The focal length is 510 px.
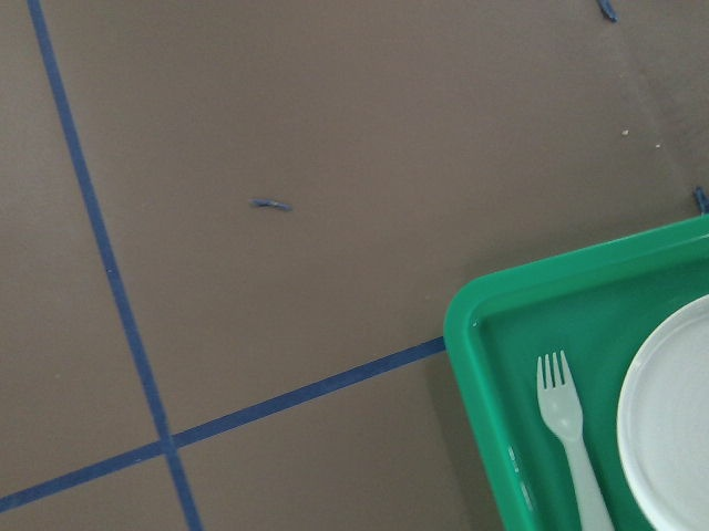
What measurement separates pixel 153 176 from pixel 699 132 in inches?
15.37

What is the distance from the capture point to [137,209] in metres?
0.385

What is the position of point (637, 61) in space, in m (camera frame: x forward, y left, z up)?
(0.361, -0.199, 0.146)

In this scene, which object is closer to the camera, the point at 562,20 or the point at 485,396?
the point at 485,396

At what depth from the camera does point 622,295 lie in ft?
1.116

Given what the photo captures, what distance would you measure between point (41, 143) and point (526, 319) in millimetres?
387

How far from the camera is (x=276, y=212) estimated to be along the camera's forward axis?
375mm

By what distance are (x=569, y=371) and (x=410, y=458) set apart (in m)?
0.120

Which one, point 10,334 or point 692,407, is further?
point 10,334

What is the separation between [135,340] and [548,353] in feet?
0.948

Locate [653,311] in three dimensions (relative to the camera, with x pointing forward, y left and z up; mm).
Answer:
(337, -196, -29)

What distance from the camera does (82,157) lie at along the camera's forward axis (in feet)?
1.297

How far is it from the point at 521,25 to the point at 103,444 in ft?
1.396

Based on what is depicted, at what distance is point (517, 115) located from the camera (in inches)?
14.38

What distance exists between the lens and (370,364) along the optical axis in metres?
0.354

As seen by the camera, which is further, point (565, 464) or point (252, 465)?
point (252, 465)

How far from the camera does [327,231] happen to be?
1.210 ft

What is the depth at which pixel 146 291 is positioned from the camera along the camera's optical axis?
1.235ft

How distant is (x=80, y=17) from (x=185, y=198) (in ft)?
0.586

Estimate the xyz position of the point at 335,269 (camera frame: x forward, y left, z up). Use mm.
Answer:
(365, 14, -1)

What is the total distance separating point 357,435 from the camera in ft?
1.147

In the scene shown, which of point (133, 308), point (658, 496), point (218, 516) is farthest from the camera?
point (133, 308)

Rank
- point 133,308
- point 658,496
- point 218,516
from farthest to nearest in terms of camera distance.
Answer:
point 133,308, point 218,516, point 658,496
